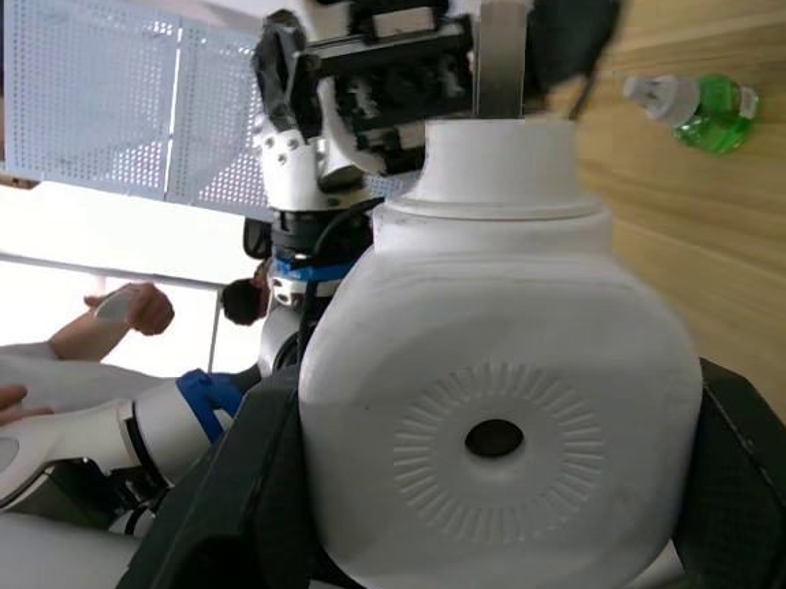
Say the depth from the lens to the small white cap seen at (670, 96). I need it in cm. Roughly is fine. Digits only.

31

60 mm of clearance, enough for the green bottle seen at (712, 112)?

yep

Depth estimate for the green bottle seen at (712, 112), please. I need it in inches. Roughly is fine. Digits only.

13

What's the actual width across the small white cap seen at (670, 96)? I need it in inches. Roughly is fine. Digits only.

1

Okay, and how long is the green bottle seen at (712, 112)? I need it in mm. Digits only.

66

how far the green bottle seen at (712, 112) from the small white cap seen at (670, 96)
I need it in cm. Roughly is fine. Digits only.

3

